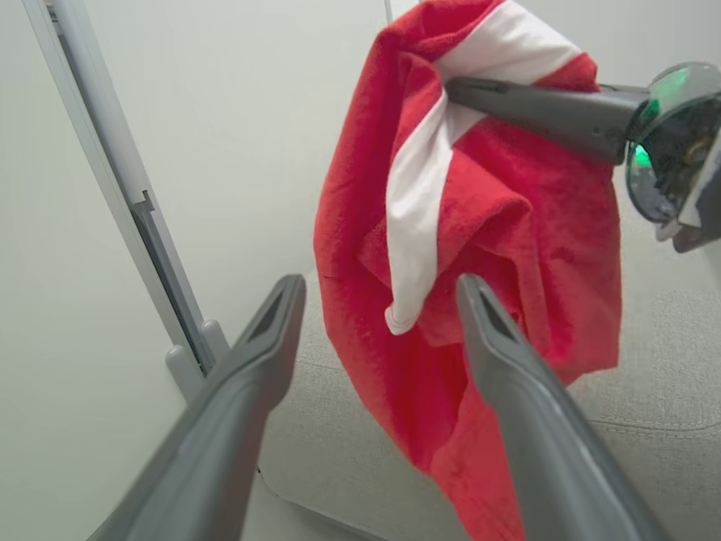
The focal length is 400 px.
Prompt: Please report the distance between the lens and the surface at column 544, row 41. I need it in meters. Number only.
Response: 0.142

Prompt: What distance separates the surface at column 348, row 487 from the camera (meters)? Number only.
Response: 0.448

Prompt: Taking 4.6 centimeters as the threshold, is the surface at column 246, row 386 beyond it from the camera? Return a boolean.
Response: true

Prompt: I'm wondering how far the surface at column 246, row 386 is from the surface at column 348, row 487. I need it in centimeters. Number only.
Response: 43.3

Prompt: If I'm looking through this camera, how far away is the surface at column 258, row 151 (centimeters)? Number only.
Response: 85.2

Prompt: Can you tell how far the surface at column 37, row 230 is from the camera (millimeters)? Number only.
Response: 531

